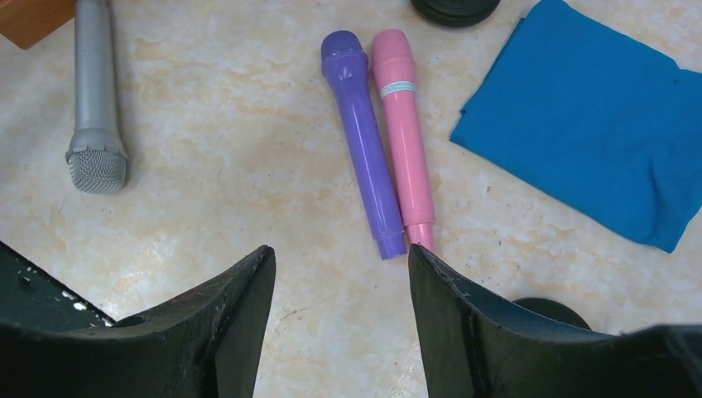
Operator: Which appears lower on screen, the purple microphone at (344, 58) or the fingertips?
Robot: the fingertips
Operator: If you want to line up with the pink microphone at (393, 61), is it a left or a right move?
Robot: right
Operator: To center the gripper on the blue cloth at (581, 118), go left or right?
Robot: right
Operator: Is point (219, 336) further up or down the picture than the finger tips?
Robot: down
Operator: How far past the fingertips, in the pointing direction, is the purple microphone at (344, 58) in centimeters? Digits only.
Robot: 25.1
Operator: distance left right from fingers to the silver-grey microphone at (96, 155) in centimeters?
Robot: left: 23.0
